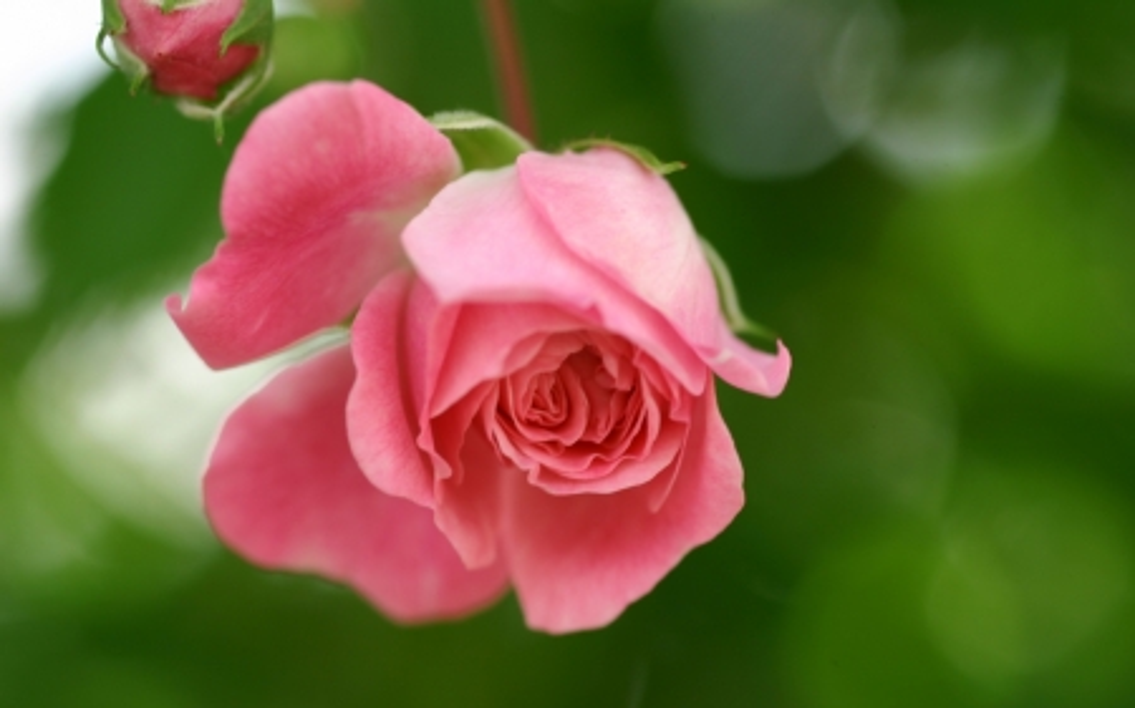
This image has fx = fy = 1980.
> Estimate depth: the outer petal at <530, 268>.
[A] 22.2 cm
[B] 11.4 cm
[A] 22.2 cm
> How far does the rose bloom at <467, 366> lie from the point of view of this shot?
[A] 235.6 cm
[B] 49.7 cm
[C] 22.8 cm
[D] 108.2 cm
[C] 22.8 cm
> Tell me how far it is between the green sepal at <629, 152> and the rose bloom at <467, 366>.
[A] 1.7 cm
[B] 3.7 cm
[B] 3.7 cm
